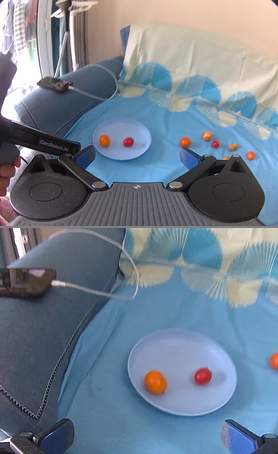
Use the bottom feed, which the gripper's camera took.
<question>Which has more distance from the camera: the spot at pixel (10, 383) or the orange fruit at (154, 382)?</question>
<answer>the orange fruit at (154, 382)</answer>
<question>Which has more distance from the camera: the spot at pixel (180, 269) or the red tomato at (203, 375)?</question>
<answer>the spot at pixel (180, 269)</answer>
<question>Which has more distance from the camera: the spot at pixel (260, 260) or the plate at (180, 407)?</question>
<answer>the spot at pixel (260, 260)</answer>
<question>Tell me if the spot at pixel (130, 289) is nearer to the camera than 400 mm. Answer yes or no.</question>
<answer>no</answer>
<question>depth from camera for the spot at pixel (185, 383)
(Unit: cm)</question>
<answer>39.0 cm</answer>
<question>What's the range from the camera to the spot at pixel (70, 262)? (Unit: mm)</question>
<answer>432 mm</answer>
